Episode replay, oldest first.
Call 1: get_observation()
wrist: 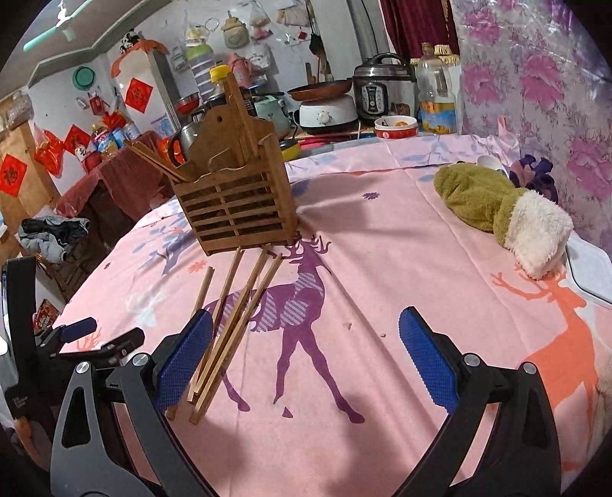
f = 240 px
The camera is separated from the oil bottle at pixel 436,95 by 47.2 centimeters.
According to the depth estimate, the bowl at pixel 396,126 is 50.3 centimeters from the camera.
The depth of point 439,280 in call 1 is 19.4 centimeters.
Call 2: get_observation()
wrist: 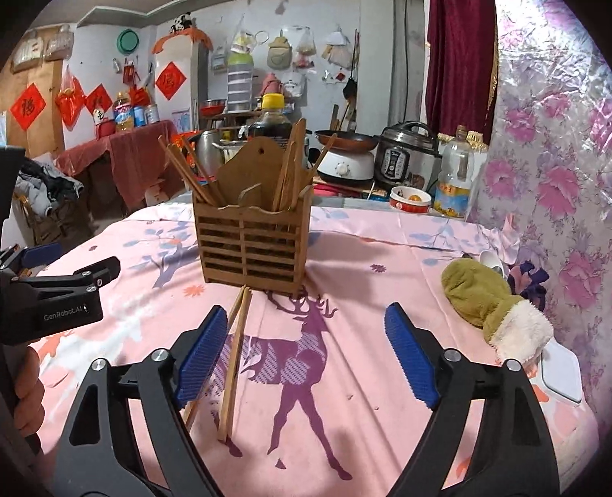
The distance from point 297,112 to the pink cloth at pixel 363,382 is 244.5 centimeters.
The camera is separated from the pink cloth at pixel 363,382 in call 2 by 18.7 centimeters.
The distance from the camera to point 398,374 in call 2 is 19.4 centimeters.
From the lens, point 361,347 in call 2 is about 22.4 centimeters away.
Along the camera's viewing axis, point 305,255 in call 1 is 27.4 centimeters out.
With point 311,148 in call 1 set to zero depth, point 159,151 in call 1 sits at 99.5 centimeters.
